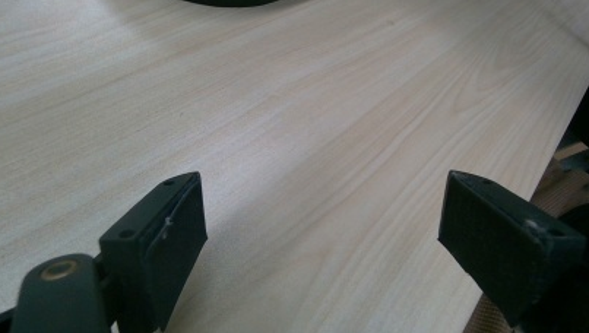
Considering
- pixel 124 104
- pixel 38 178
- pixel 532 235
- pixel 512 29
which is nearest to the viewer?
pixel 532 235

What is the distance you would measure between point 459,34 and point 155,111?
247mm

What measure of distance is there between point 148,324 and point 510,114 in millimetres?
266

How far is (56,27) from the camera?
0.148m

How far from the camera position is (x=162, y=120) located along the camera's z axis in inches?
5.70

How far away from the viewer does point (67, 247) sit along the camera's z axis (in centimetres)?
11.2

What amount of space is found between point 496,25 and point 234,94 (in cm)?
26.7

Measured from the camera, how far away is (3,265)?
10.4cm

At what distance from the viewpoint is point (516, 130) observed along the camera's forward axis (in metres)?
0.229

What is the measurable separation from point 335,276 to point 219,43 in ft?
0.446

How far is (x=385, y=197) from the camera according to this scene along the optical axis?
165 millimetres

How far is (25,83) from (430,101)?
0.219 meters

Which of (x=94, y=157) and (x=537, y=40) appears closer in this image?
(x=94, y=157)

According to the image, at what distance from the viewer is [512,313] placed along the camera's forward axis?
7.0 cm

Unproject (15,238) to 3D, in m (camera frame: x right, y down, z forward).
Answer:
(-0.097, 0.025, 0.108)

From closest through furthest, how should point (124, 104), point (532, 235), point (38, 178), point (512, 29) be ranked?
point (532, 235) → point (38, 178) → point (124, 104) → point (512, 29)

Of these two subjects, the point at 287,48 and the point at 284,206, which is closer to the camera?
the point at 284,206

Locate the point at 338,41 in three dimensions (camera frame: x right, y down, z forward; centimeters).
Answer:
(2.9, -8.2, 20.9)

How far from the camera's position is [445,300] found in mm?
150

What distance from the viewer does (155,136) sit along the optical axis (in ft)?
0.460

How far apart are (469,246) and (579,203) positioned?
31.0 cm

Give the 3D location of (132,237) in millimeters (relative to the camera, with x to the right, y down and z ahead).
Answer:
(-32, 14, 63)
